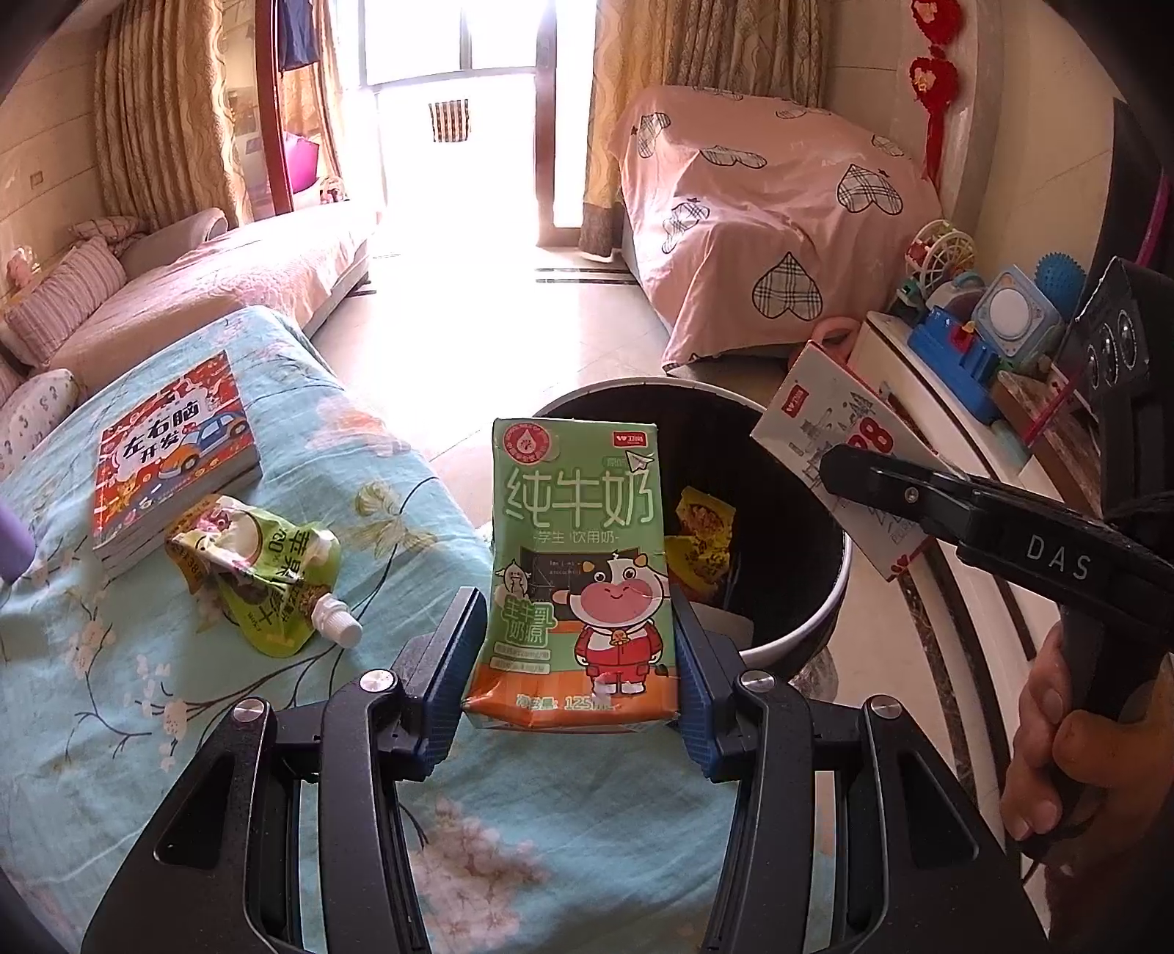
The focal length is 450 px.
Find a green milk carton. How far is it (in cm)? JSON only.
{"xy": [580, 580], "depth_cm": 10.5}
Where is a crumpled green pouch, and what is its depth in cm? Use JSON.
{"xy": [265, 580], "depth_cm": 18.6}
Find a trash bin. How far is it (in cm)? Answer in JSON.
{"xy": [822, 624], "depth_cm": 18.9}
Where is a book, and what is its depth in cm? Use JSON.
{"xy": [177, 448], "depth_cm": 24.7}
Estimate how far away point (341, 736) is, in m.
0.060
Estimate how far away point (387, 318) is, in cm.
146.1
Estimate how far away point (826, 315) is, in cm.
100.8
